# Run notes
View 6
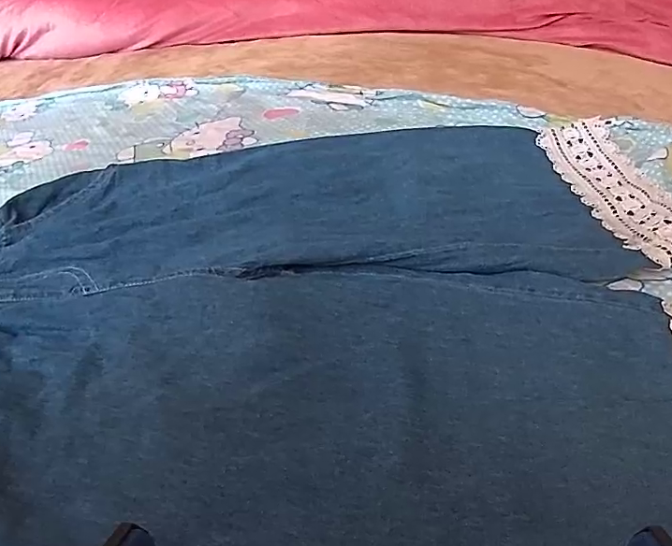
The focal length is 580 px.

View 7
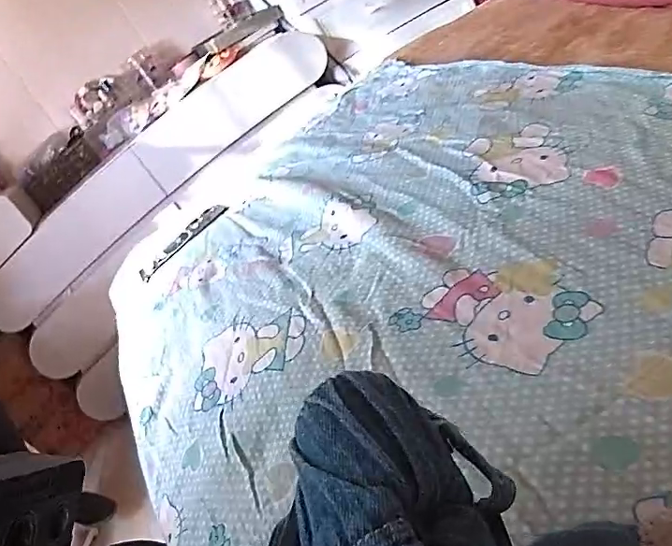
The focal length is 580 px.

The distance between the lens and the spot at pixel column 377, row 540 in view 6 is 0.194 m.
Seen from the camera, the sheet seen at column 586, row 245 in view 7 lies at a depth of 0.341 m.
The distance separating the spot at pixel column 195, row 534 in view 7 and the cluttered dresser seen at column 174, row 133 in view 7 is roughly 1.329 m.
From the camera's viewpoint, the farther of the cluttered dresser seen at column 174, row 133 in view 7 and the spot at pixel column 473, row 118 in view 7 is the cluttered dresser seen at column 174, row 133 in view 7.
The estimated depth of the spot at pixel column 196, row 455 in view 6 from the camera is 0.229 m.
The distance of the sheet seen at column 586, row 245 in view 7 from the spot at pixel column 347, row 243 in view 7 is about 0.229 m.
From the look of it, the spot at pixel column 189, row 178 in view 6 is 0.429 m from the camera.
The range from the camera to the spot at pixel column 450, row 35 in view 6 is 0.789 m.
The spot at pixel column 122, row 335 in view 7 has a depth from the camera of 0.707 m.
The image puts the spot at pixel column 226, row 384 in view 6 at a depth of 0.255 m.
